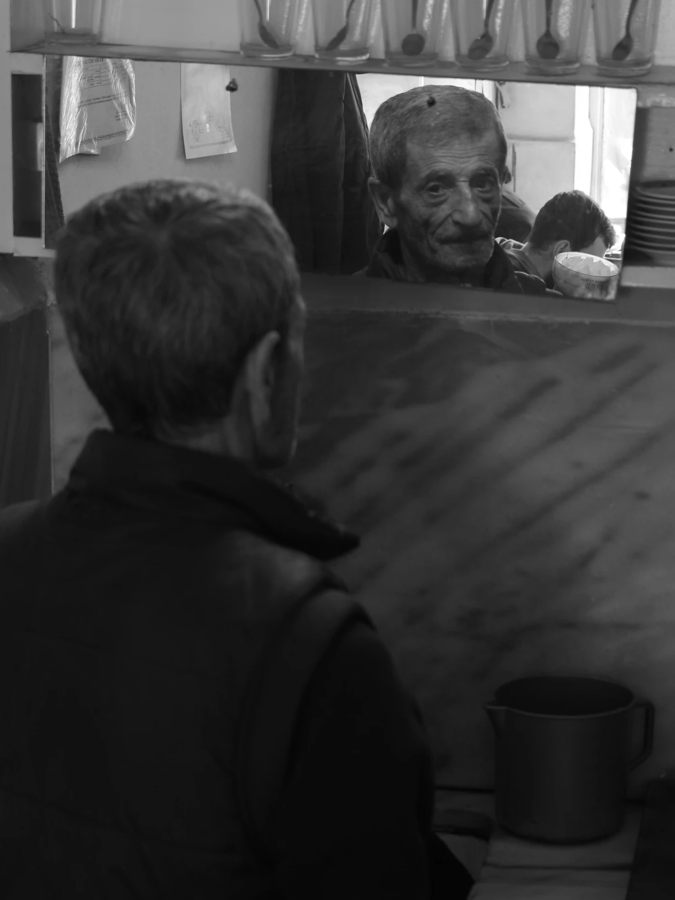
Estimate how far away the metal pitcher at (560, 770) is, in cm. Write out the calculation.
Edges: (486, 712), (655, 712)
Physical size ≈ 22.8 cm
Size in the image = 655 - 486 = 169 px
Focal length ≈ 1490 px
Depth = focal length × physical size / size in the image = 1490 × 22.8 / 169 = 201.0 cm
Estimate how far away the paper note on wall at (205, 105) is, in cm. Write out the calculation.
Edges: (203, 64), (211, 156)
Physical size ≈ 12.4 cm
Size in the image = √((211 - 203)² + (156 - 64)²) = 92 px
Depth = focal length × physical size / size in the image = 1490 × 12.4 / 92 = 200.8 cm
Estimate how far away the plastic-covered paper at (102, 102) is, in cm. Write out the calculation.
Edges: (95, 58), (95, 154)
Physical size ≈ 12.9 cm
Size in the image = 154 - 58 = 96 px
Depth = focal length × physical size / size in the image = 1490 × 12.9 / 96 = 200.2 cm
